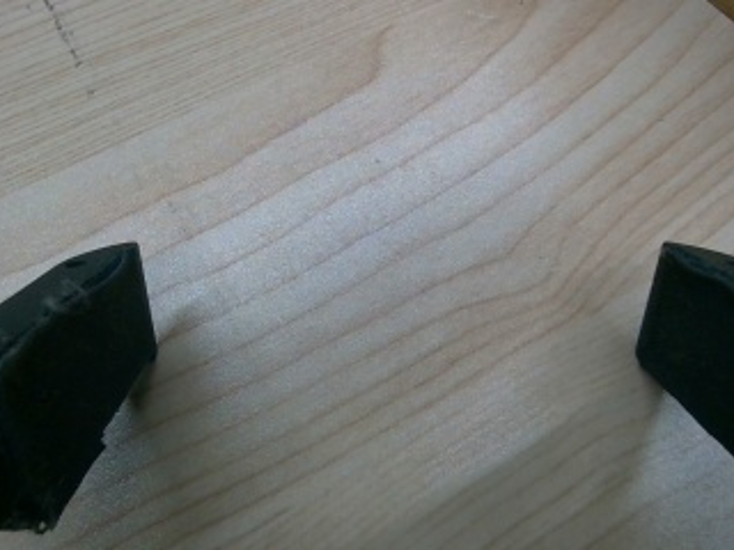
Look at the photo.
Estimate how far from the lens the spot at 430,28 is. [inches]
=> around 5.0 in
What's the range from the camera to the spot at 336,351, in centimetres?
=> around 9.5 cm
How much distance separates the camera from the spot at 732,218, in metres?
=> around 0.107 m
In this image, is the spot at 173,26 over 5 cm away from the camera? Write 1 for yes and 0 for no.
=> 1
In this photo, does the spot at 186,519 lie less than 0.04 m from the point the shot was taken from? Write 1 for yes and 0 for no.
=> 0
